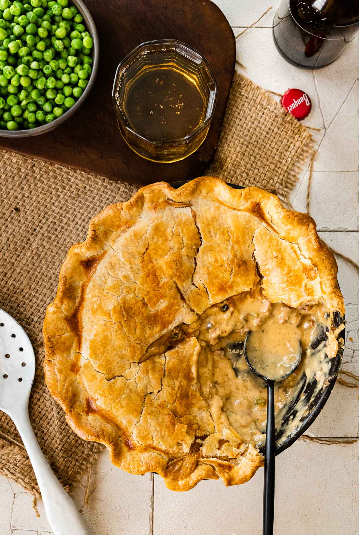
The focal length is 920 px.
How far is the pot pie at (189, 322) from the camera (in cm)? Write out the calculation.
Edges: (191, 180), (189, 490)
Real size ≈ 24.6 cm
Size in pixels = √((191 − 189)² + (490 − 180)²) = 310 px
Depth = focal length × real size ÷ size in pixels = 920 × 24.6 ÷ 310 = 73.0 cm
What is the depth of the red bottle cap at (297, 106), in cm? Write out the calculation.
Edges: (284, 93), (309, 113)
Real size ≈ 2.9 cm
Size in pixels = √((309 − 284)² + (113 − 93)²) = 32 px
Depth = focal length × real size ÷ size in pixels = 920 × 2.9 ÷ 32 = 83.4 cm
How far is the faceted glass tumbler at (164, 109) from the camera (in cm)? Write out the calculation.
Edges: (164, 39), (164, 163)
Real size ≈ 10.6 cm
Size in pixels = 163 − 39 = 124 px
Depth = focal length × real size ÷ size in pixels = 920 × 10.6 ÷ 124 = 78.6 cm
